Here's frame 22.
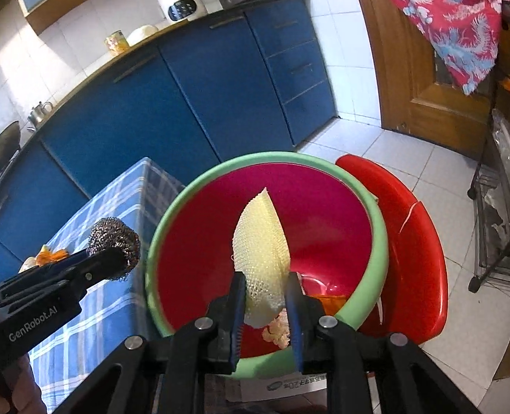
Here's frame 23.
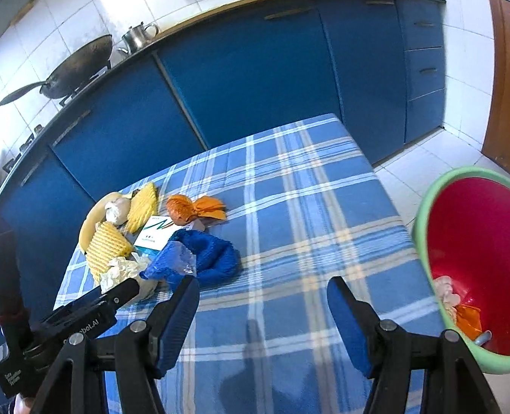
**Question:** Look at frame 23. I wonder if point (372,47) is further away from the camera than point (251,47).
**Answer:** Yes.

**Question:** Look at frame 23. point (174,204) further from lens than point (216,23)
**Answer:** No.

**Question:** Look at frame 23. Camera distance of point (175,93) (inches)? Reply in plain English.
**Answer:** It's about 20.6 inches away.

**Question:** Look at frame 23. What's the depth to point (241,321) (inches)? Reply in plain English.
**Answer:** It's 7.0 inches away.

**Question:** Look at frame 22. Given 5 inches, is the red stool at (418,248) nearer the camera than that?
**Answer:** No.

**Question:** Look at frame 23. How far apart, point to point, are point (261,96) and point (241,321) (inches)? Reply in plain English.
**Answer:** They're about 23.3 inches apart.

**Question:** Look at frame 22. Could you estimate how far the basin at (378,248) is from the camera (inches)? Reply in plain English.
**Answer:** Roughly 5.8 inches from the viewpoint.

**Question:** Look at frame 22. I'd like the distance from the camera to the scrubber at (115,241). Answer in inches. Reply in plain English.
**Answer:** The camera is 6.0 inches from the scrubber at (115,241).

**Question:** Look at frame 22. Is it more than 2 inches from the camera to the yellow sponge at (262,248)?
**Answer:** Yes.

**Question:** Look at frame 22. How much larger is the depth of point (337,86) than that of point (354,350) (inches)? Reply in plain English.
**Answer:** 41.0 inches more distance.

